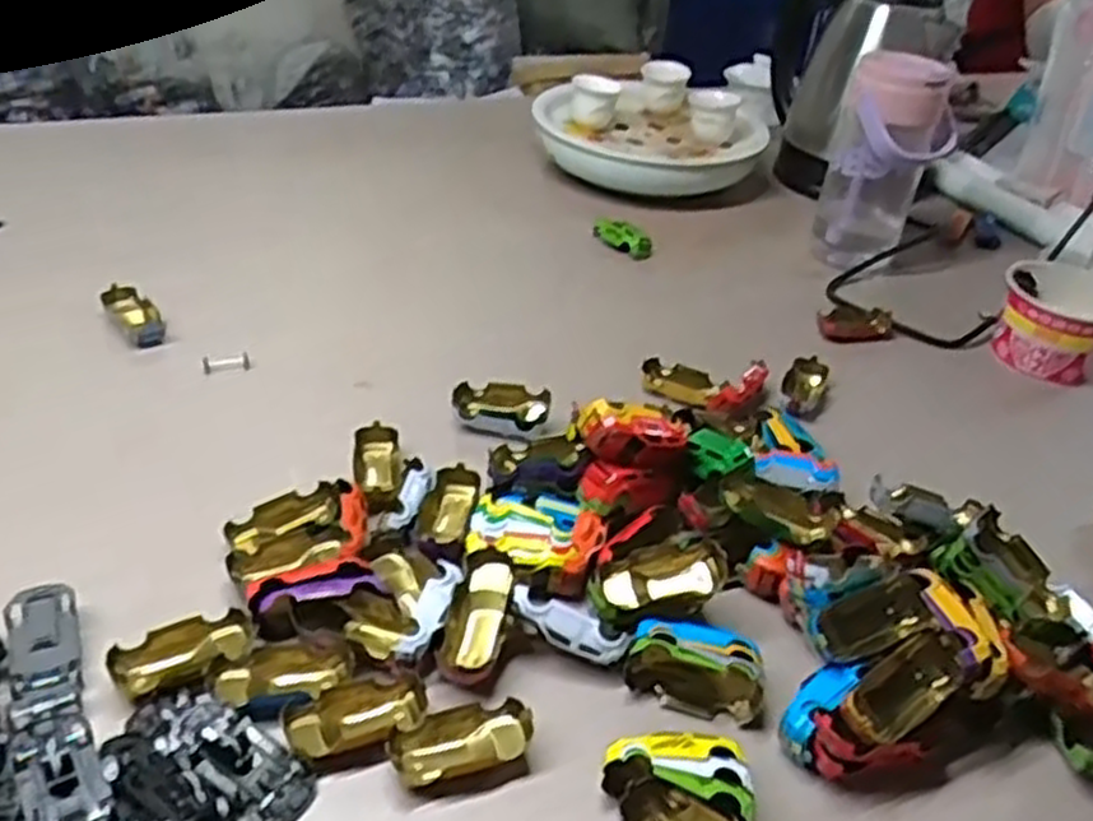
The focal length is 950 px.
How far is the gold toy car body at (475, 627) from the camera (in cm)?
47.9
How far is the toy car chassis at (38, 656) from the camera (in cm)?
44.3
